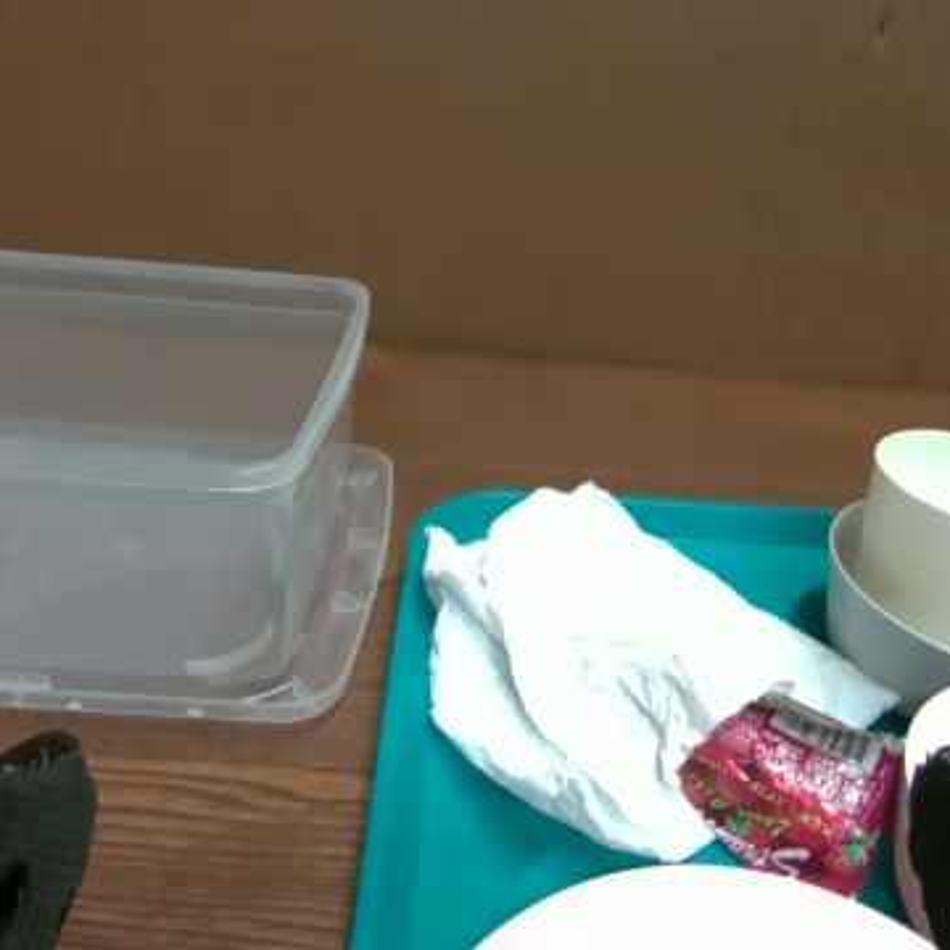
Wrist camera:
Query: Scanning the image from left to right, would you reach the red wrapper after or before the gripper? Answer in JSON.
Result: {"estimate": "after"}
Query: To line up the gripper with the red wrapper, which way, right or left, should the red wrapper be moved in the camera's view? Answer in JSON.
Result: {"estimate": "left"}
